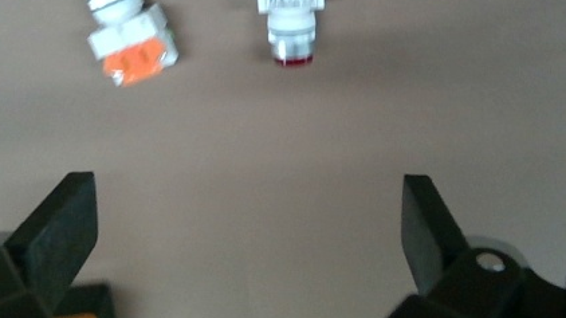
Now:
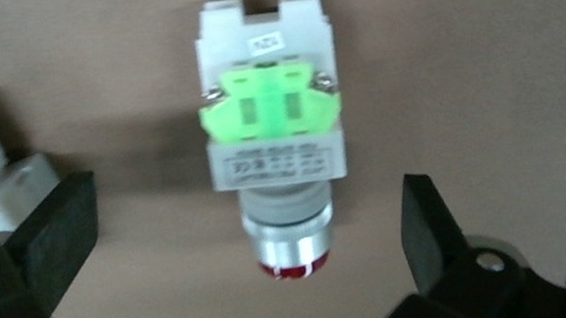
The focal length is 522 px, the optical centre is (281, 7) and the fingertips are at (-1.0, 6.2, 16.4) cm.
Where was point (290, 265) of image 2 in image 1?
[291, 58]
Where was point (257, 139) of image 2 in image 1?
out of view
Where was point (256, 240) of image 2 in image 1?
[274, 45]
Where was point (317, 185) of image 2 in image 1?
[309, 11]
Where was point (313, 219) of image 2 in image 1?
[305, 33]
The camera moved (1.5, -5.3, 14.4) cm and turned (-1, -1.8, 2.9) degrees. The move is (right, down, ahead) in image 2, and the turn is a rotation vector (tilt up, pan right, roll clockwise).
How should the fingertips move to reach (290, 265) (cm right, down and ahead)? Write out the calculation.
In image 1: (291, 58)
Lens distortion: small
With the camera's turn undone = (291, 58) rotated by (1, 1.8, -2.9) degrees = (310, 48)
Parallax in y = 48 - 265 = -217 px
Pixels from centre = 48 - 7 = 41 px
Depth = (focal length * move down - pixels from centre * move ahead) / parallax = (522 * (-5.3) - 41 * 14.4) / (-217) = (-2766.6 - 590.4) / (-217) = -3357 / (-217) = 15.5 cm
Right of the camera = (x - centre x) * depth / focal length = (290 - 281) * 15.5 / 522 = 0.3 cm
Down from the camera = (y - centre y) * depth / focal length = (265 - 7) * 15.5 / 522 = 7.7 cm
From the fingertips = (right, down, depth) - fingertips = (0.3, 7.7, 15.5) - (-1.0, 6.2, 16.4) = (1.3, 1.5, -0.9) cm
Would the fingertips close on that exact spot? maybe
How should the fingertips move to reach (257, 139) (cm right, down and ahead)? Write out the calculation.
In image 1: out of view, so can't triangulate
Estimated depth: about 14.1 cm
Right of the camera = (x - centre x) * depth / focal length = (257 - 281) * 14.1 / 522 = -0.6 cm
Down from the camera = (y - centre y) * depth / focal length = (139 - 7) * 14.1 / 522 = 3.6 cm
From the fingertips = (right, down, depth) - fingertips = (-0.6, 3.6, 14.1) - (-1.0, 6.2, 16.4) = (0.4, -2.6, -2.3) cm
Would the fingertips close on that exact spot? no
